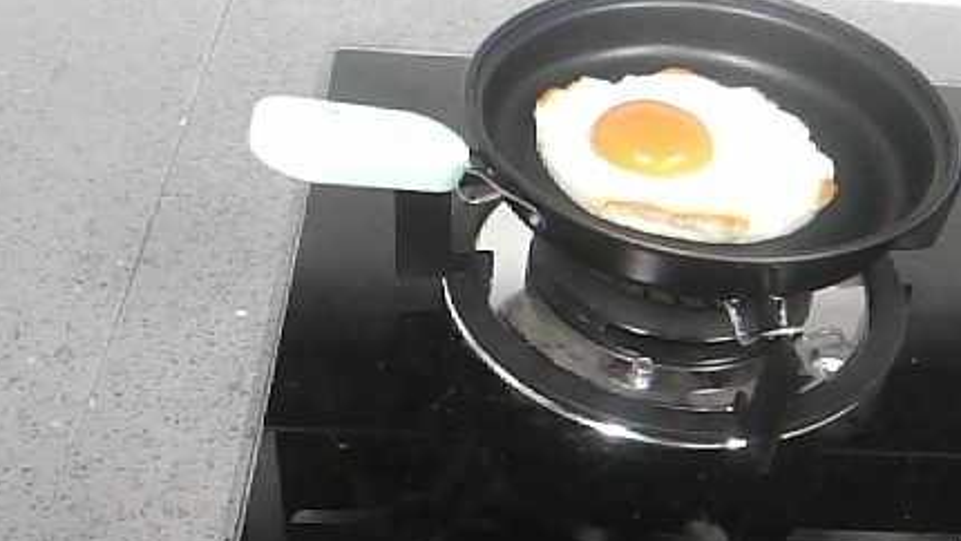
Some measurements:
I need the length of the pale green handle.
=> From one end to the other, the pale green handle is roughly 6 cm.
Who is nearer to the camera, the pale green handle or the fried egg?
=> Between the pale green handle and the fried egg, the one more in the foreground is the pale green handle.
